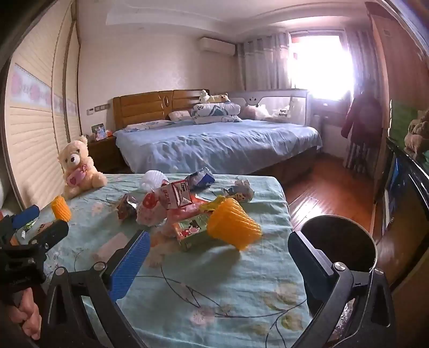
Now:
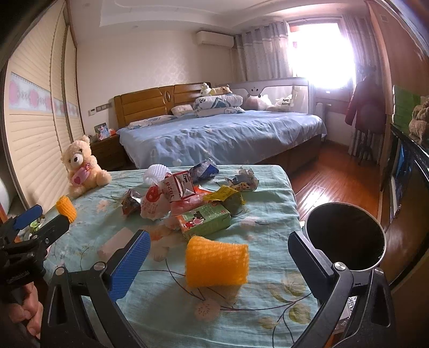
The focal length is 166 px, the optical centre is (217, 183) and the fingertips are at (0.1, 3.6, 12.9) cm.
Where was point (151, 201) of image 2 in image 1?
[148, 208]
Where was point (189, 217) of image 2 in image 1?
[185, 225]
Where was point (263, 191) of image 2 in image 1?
[258, 202]
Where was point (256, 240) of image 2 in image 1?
[250, 250]
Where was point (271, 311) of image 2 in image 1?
[264, 319]
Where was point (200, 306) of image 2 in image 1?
[195, 312]
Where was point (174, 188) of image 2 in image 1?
[171, 196]
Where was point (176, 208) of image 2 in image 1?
[172, 215]
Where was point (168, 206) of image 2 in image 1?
[164, 214]
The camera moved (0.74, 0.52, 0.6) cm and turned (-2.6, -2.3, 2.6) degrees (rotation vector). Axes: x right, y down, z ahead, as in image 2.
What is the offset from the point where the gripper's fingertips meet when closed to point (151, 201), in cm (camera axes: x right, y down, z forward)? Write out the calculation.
In image 1: (148, 208)
Lens distortion: small
Corrected for the turn = (148, 208) rotated by (2.6, 2.3, -2.6) degrees = (157, 203)
Disparity in x = 157 − 151 = 6 px, too small to triangulate
Depth by eye ≈ 30.7 cm
Right of the camera ≈ -13.0 cm
Down from the camera ≈ 3.5 cm
Offset = (right, down, depth) − fingertips = (-13.0, 3.5, 30.7) − (0.1, 3.6, 12.9) = (-13.1, -0.1, 17.8) cm
Would the fingertips close on that exact spot? no
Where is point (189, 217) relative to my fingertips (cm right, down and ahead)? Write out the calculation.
In image 1: (185, 225)
Lens distortion: small
Corrected for the turn = (185, 225) rotated by (2.6, 2.3, -2.6) degrees = (194, 218)
Disparity in x = 194 − 189 = 5 px, too small to triangulate
Depth by eye ≈ 28.0 cm
Right of the camera = (x − centre x) × depth ÷ focal length = (189 − 217) × 28.0 ÷ 166 = -4.7 cm
Down from the camera = (y − centre y) × depth ÷ focal length = (217 − 183) × 28.0 ÷ 166 = 5.7 cm
Offset = (right, down, depth) − fingertips = (-4.7, 5.7, 28.0) − (0.1, 3.6, 12.9) = (-4.8, 2.1, 15.1) cm
Would the fingertips close on that exact spot? no
